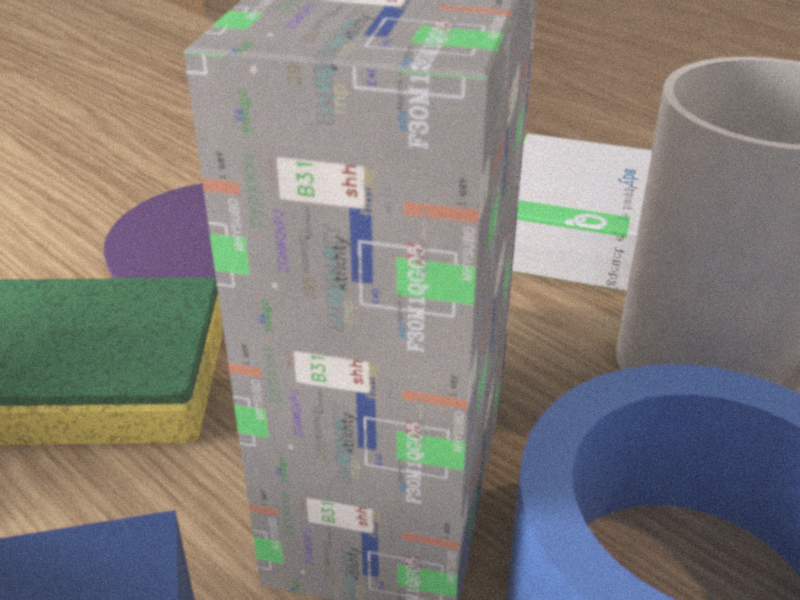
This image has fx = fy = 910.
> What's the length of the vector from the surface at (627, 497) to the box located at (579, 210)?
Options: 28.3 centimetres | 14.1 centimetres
14.1 centimetres
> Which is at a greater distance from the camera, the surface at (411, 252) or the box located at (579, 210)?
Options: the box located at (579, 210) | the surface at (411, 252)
the box located at (579, 210)
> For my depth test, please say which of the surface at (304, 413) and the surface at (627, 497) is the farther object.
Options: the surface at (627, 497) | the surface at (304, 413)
the surface at (627, 497)
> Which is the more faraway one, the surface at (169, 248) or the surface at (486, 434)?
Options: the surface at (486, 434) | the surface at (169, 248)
the surface at (169, 248)
